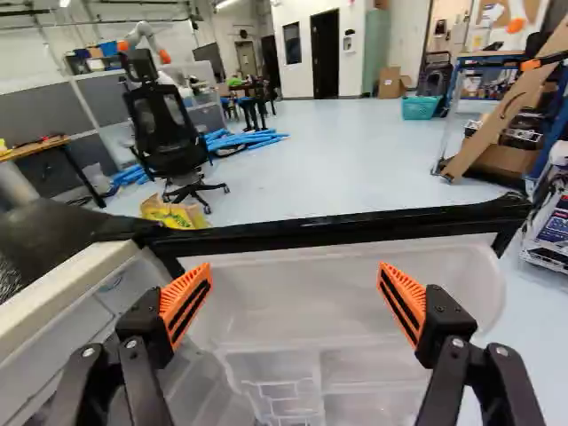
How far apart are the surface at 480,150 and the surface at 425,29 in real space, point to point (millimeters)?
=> 4976
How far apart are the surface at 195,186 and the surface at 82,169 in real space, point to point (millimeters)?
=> 1272
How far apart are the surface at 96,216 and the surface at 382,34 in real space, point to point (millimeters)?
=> 7038
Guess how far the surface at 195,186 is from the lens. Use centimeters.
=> 200.0
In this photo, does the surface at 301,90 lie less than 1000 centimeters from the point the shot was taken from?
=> Yes.
